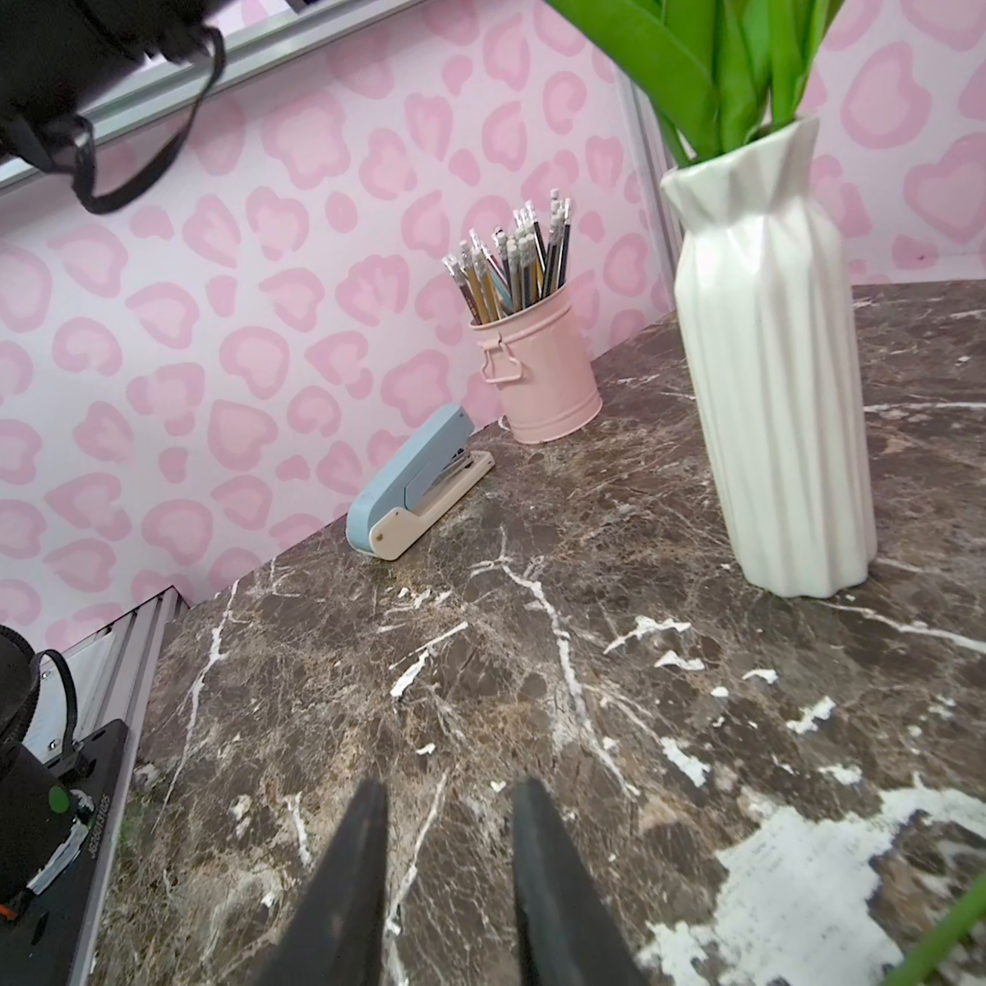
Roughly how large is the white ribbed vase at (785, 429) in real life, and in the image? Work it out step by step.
Physical span ≈ 17.8 cm
Endpoints: (738, 149), (813, 596)
Span in the image = sqrt((813 - 738)^2 + (596 - 149)^2) = 453 px
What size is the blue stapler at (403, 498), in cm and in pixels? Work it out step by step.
Physical span ≈ 14.5 cm
Endpoints: (356, 547), (472, 430)
Span in the image = sqrt((472 - 356)^2 + (547 - 430)^2) = 165 px
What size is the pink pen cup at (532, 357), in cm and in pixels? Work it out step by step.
Physical span ≈ 11.1 cm
Endpoints: (519, 311), (557, 438)
Span in the image = sqrt((557 - 519)^2 + (438 - 311)^2) = 133 px
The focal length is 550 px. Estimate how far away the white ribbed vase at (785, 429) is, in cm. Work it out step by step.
Depth = focal length * physical span / span in the image = 550 * 17.8 / 453 = 21.6 cm
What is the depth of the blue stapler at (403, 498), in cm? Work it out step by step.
Depth = focal length * physical span / span in the image = 550 * 14.5 / 165 = 48.3 cm
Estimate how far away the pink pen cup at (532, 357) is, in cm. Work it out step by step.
Depth = focal length * physical span / span in the image = 550 * 11.1 / 133 = 45.9 cm
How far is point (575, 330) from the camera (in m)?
0.49
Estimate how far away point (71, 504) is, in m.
0.57
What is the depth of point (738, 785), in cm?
20.3
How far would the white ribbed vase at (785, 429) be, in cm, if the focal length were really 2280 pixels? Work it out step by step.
Depth = focal length * physical span / span in the image = 2280 * 17.8 / 453 = 89.6 cm
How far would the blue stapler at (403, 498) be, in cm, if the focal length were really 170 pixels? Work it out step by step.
Depth = focal length * physical span / span in the image = 170 * 14.5 / 165 = 14.9 cm
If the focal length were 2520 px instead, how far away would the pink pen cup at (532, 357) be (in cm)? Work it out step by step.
Depth = focal length * physical span / span in the image = 2520 * 11.1 / 133 = 210.3 cm
